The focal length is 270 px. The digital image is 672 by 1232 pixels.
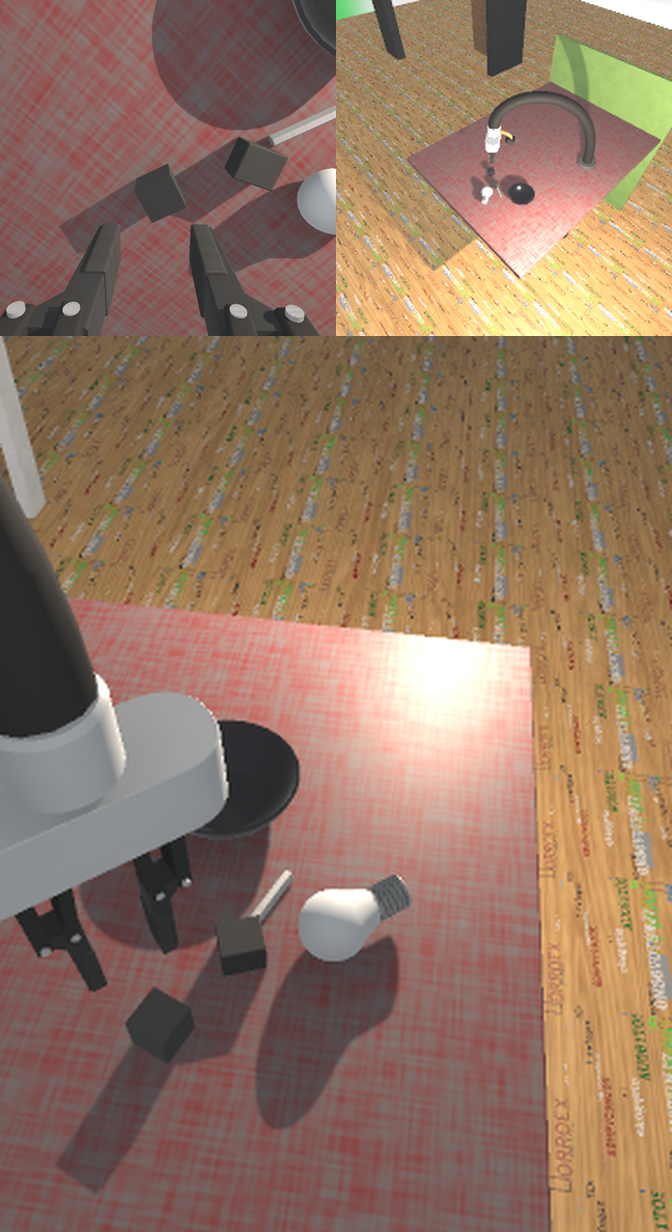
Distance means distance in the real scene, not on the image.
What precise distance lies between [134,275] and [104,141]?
12.6 centimetres

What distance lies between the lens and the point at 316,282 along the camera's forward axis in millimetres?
255

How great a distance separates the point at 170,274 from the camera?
245mm

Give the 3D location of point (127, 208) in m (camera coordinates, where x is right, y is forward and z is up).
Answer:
(-0.035, 0.224, -0.034)

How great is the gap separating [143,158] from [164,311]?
0.501 ft

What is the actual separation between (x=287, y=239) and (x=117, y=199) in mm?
151

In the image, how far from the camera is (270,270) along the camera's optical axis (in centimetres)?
24.8

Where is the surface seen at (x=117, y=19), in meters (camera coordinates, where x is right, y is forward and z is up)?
(-0.035, 0.183, 0.102)

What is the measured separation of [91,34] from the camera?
185 millimetres

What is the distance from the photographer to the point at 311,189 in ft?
0.643

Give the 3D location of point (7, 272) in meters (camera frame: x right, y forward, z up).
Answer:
(-0.147, 0.237, -0.095)

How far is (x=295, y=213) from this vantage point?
0.233 m

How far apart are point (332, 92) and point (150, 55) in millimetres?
137

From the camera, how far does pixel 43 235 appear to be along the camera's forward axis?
228 mm

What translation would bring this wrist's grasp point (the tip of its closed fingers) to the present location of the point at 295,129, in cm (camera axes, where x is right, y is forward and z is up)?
(10.0, 7.6, 6.4)

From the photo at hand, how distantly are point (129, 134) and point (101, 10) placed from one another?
0.284 feet

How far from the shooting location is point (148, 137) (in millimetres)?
208

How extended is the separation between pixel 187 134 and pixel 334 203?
0.361 ft

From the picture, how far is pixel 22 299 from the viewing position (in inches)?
9.70
